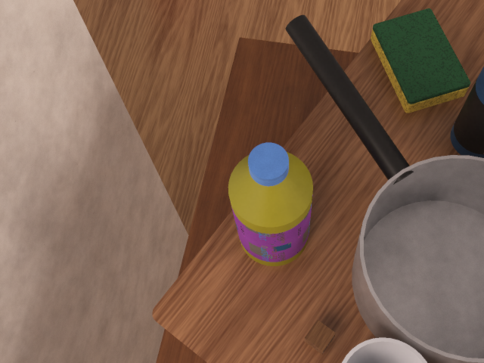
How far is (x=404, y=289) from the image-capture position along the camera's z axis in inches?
22.08

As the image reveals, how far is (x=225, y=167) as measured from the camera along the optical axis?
24.75 inches

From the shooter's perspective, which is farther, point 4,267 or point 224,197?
point 4,267

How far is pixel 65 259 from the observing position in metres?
0.813

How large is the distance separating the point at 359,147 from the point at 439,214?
10.4 centimetres

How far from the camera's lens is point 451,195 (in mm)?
578

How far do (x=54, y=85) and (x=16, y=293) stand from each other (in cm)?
24.5

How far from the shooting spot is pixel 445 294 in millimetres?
556

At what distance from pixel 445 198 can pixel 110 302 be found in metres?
0.635

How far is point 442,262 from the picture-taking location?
0.568 meters

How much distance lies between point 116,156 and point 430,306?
554 mm

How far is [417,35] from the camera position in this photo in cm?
64.5

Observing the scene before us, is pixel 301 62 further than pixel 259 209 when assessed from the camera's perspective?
Yes

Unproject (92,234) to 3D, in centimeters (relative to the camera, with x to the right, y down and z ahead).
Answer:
(-22.1, 7.9, 89.4)

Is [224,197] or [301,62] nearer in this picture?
[224,197]

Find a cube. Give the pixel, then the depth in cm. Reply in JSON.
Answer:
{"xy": [319, 336], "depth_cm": 53.4}

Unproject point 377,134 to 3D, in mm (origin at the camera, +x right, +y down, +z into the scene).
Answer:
(116, -40, 518)

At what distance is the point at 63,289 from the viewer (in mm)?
822
